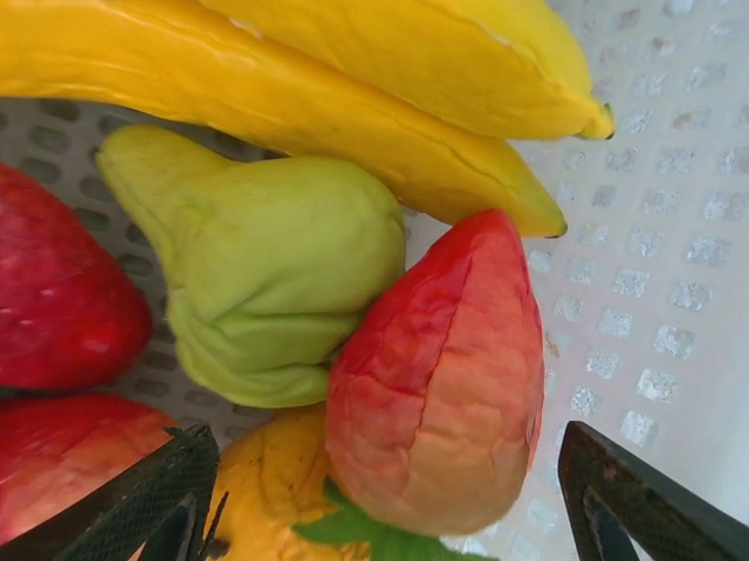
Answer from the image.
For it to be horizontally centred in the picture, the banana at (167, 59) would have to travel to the right.
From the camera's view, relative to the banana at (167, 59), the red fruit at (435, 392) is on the right.
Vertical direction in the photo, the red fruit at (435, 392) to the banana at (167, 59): up.
